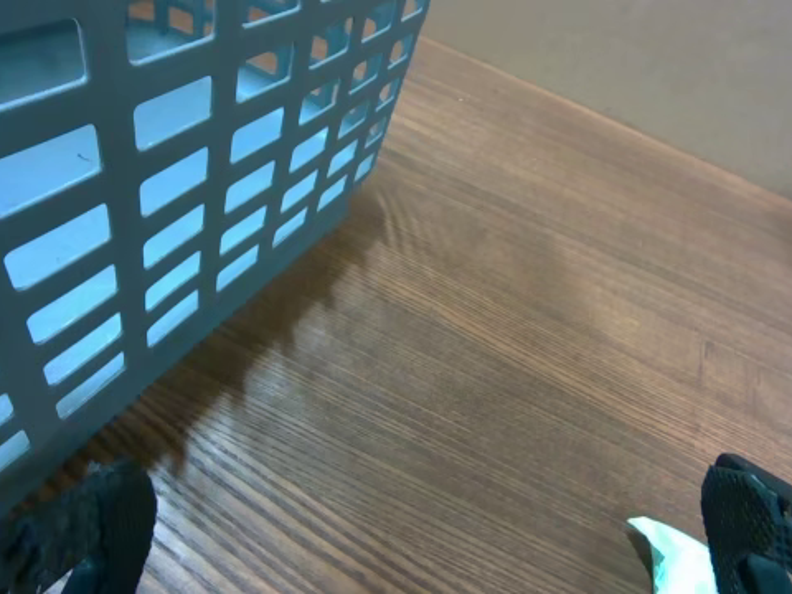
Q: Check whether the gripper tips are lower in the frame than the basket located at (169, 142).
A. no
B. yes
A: B
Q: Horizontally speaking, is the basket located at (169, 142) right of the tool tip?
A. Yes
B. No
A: B
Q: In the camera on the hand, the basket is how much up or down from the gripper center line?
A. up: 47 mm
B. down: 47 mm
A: A
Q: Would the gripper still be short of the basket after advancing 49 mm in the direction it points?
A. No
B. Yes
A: B
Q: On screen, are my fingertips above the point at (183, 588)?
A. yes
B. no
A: A
